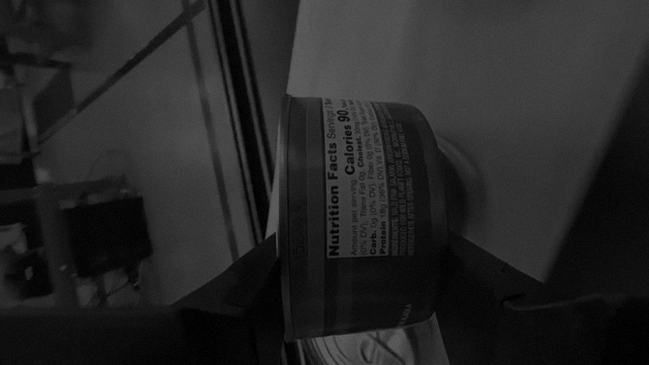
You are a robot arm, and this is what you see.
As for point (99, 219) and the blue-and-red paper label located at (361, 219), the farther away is point (99, 219).
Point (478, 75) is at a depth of 0.6 feet.
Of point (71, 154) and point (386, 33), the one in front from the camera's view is point (386, 33).
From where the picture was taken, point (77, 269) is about 7.2 feet away.
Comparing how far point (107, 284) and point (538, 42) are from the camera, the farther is point (107, 284).
